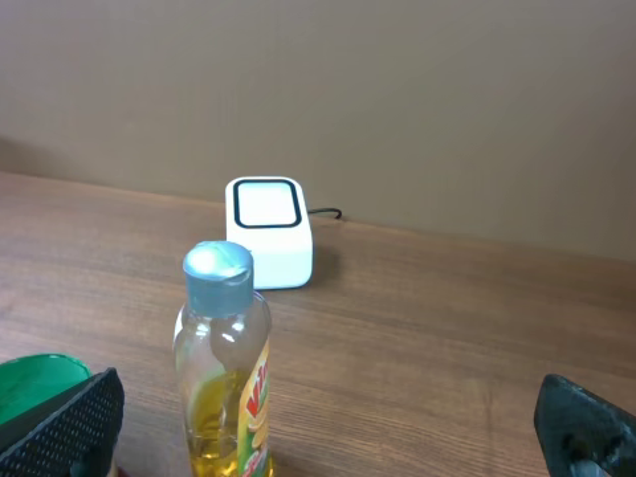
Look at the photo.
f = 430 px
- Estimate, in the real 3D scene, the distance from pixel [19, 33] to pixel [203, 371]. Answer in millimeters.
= 701
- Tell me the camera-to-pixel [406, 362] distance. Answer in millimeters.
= 373
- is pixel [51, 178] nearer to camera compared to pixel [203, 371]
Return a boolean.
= False
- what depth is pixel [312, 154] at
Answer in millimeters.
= 617
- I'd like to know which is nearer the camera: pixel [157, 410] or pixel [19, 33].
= pixel [157, 410]
